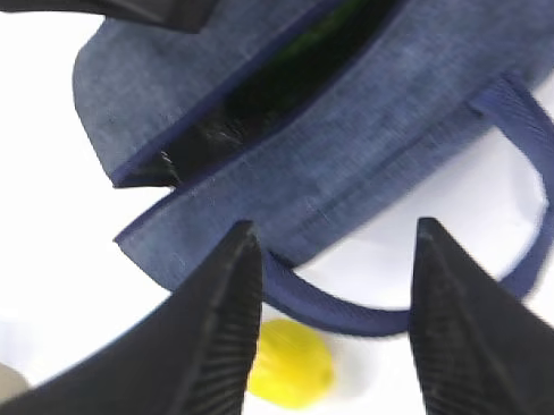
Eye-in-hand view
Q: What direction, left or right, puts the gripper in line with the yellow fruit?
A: left
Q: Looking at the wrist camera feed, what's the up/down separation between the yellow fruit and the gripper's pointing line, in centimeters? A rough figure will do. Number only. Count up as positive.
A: -17
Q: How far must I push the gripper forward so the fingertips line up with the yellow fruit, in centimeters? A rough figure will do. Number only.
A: 13
